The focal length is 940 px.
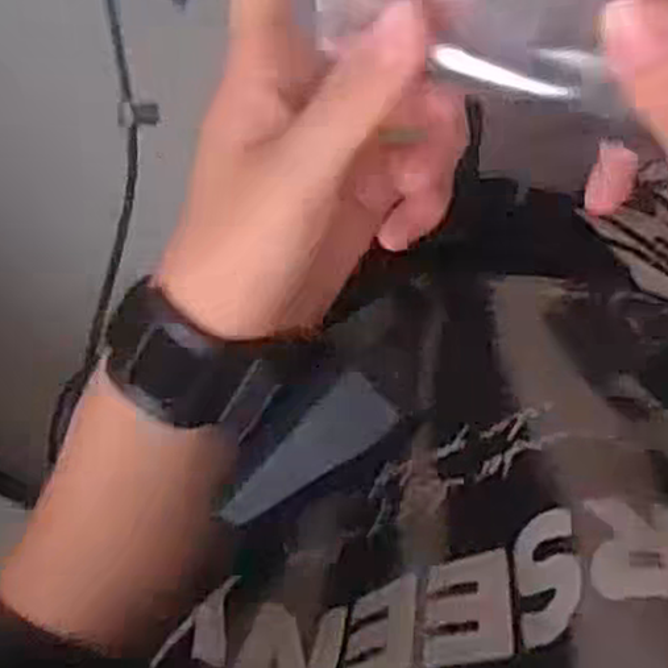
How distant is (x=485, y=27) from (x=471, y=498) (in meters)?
0.161

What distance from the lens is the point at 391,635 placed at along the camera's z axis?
295 millimetres

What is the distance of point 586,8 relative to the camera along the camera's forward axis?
0.215 meters

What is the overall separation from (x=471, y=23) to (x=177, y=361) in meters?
0.134

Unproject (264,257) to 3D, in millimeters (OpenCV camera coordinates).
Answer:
(-20, -22, 269)

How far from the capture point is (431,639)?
283mm

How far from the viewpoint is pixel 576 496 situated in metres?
0.286

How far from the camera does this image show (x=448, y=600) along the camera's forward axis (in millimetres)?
294

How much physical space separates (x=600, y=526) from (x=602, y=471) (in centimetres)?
2.4

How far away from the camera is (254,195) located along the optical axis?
0.873 ft

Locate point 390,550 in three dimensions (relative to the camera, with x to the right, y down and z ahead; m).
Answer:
(0.019, 0.074, 0.330)

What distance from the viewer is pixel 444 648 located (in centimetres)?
27.7

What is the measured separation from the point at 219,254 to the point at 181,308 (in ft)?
0.070

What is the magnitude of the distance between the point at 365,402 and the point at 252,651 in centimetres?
9.0

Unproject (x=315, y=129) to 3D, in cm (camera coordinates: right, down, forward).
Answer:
(-0.5, -5.7, 25.9)

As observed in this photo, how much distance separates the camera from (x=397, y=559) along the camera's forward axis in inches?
12.74

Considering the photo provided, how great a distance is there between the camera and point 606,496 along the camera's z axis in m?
0.282
